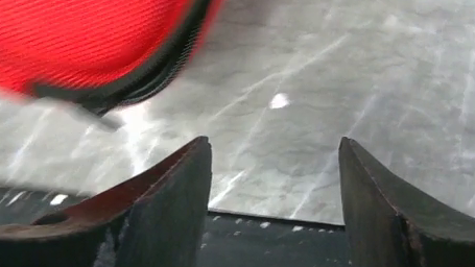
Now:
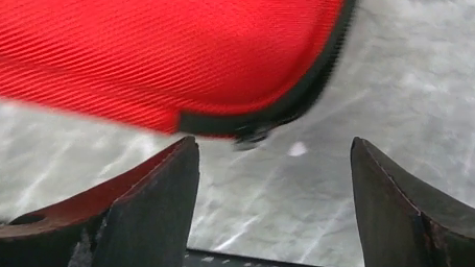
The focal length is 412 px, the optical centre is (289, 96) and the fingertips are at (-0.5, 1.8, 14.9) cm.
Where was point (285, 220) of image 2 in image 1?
[272, 175]
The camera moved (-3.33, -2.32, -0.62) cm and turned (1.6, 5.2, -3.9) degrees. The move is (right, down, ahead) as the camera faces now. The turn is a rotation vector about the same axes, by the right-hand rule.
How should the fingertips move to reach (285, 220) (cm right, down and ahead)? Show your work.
In image 1: (272, 175)
Lens distortion: small
With the camera's turn undone = (272, 175) rotated by (-1.6, -5.2, 3.9) degrees = (228, 185)
Parallax in x = 228 - 285 = -57 px
Pixels from centre = 228 - 289 = -61 px
Depth = (focal length * move right - pixels from centre * move ahead) / parallax = (412 * (-3.33) - (-61) * (-0.62)) / (-57) = (-1371.96 - 37.82) / (-57) = -1409.78 / (-57) = 24.7 cm
Right of the camera = (x - centre x) * depth / focal length = (285 - 289) * 24.7 / 412 = -0.2 cm
Down from the camera = (y - centre y) * depth / focal length = (220 - 96) * 24.7 / 412 = 7.4 cm
From the fingertips = (right, down, depth) - fingertips = (-0.2, 7.4, 24.7) - (-0.5, 1.8, 14.9) = (0.3, 5.6, 9.8) cm
If I closed now, would that point be between the fingertips? no
